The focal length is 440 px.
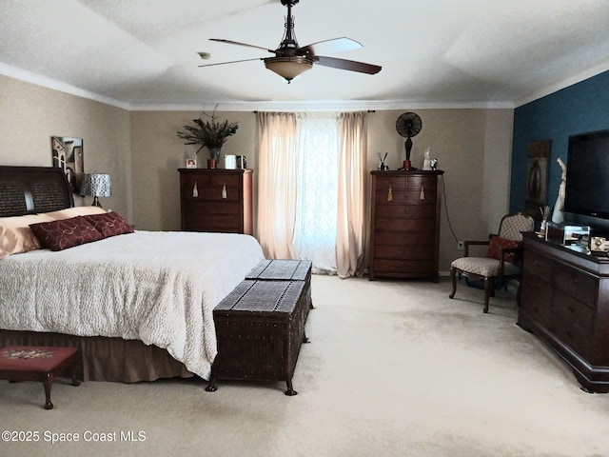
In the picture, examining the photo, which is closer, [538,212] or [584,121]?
[584,121]

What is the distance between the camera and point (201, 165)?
6547mm

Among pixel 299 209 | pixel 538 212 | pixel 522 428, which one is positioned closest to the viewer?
pixel 522 428

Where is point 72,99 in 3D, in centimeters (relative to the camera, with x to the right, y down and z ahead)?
(-271, -151, 520)

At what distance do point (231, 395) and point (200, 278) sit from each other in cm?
81

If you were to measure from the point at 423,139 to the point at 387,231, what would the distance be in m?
1.43

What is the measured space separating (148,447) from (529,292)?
3.48 meters

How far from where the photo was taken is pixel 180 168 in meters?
6.47

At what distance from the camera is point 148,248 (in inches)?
145

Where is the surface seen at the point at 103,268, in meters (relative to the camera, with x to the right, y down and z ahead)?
(-1.39, 0.27, 3.08)

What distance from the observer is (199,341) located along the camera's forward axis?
296cm

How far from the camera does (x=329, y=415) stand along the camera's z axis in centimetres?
271

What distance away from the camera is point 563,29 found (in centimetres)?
341

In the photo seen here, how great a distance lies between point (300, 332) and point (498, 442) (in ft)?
5.19

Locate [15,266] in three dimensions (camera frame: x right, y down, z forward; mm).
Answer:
(-2051, 267, 3154)

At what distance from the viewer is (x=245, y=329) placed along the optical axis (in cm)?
299

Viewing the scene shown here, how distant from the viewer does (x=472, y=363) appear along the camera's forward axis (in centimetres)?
347

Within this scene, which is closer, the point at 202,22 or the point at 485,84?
the point at 202,22

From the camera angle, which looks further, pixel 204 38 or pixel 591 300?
pixel 204 38

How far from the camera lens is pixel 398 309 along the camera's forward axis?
4762 millimetres

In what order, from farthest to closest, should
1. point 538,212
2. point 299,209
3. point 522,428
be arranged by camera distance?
1. point 299,209
2. point 538,212
3. point 522,428

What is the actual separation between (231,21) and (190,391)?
9.40 feet

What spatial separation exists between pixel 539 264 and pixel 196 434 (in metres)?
3.17
